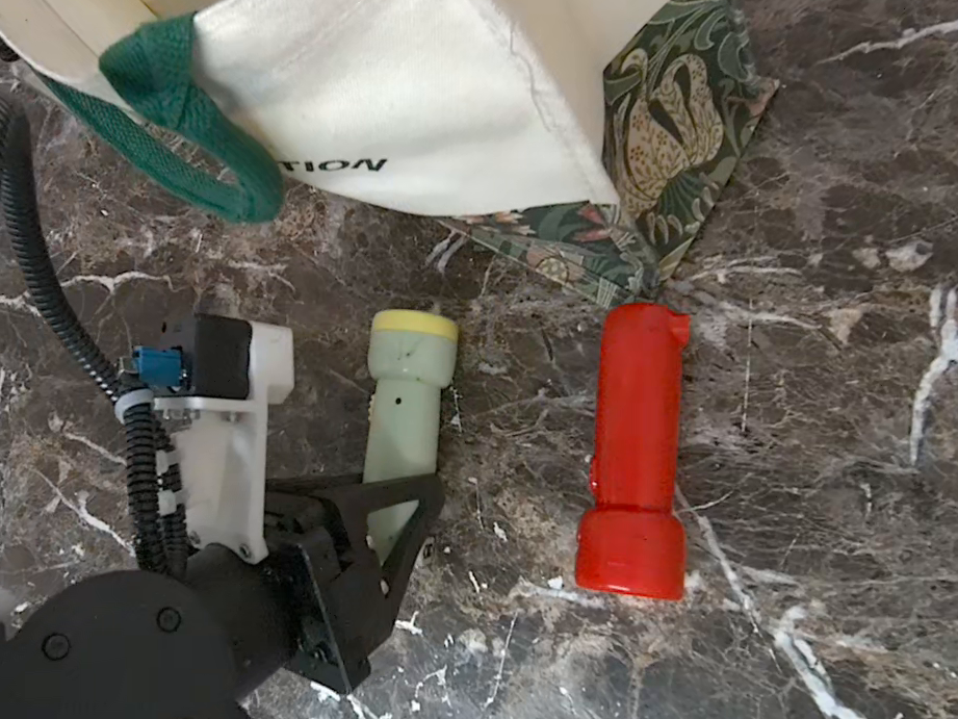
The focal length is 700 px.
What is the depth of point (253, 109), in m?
0.215
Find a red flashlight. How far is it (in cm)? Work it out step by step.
Location: (630, 535)
Edges: (628, 594), (655, 305)
Size in pixels = √((655 − 628)² + (594 − 305)²) = 290 px
Real size ≈ 11.7 cm
Distance from the camera = focal length × real size ÷ size in pixels = 700 × 11.7 ÷ 290 = 28.2 cm
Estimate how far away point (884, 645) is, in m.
0.280
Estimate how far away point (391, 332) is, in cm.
35.6
